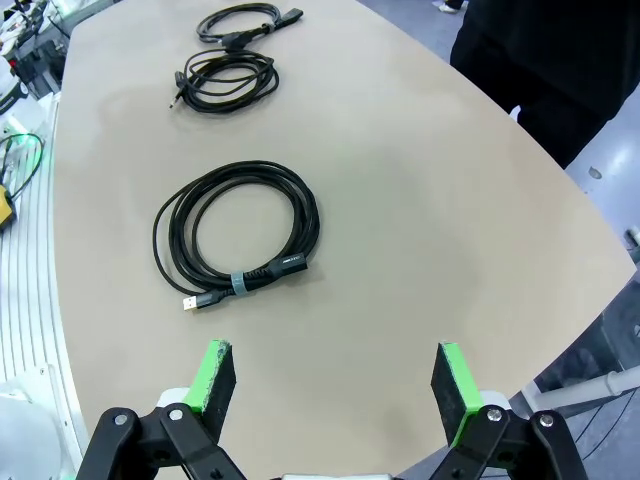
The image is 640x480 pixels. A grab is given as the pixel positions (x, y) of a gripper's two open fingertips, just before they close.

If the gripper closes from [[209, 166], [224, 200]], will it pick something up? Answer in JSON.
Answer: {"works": true}

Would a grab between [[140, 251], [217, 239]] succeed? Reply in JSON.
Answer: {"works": true}

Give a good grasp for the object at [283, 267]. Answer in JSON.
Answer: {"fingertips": [[221, 255], [236, 311]]}

